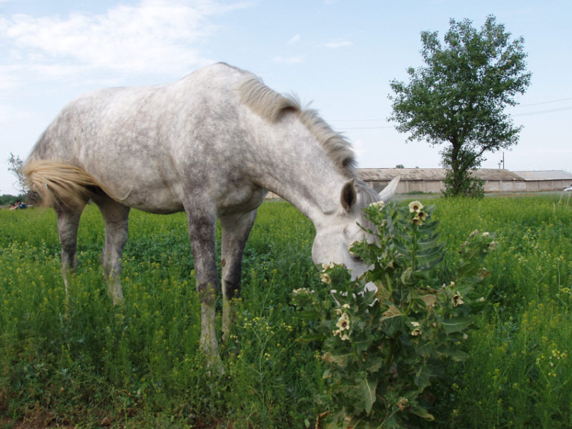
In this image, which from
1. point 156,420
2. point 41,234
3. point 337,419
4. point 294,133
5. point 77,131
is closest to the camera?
point 337,419

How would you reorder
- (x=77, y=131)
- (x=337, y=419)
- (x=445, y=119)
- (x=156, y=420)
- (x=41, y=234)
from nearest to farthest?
(x=337, y=419) → (x=156, y=420) → (x=77, y=131) → (x=41, y=234) → (x=445, y=119)

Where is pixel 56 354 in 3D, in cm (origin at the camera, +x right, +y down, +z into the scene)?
(-182, 111, 354)

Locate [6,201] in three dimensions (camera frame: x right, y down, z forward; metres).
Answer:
(-30.82, -1.38, 49.44)

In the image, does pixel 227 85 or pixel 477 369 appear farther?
pixel 227 85

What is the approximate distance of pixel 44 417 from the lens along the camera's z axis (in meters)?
3.07

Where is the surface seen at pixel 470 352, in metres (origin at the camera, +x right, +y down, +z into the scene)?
(1.21, 0.90, 2.92)

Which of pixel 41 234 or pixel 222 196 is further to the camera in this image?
pixel 41 234

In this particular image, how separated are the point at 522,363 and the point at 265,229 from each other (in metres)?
6.37

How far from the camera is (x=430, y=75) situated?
3025 cm

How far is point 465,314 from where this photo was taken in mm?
1822

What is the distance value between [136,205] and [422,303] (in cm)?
315

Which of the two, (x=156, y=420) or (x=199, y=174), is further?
(x=199, y=174)

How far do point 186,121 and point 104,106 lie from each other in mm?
1455

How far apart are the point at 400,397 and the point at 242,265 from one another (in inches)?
169

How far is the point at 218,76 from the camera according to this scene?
3.84 metres

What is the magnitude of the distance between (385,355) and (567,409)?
4.06ft

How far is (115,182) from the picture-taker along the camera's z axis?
4.29m

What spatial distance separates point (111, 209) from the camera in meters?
5.07

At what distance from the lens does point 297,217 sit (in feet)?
33.9

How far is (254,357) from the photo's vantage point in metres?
3.23

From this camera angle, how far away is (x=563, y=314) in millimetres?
3869

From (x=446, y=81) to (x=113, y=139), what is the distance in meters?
29.0
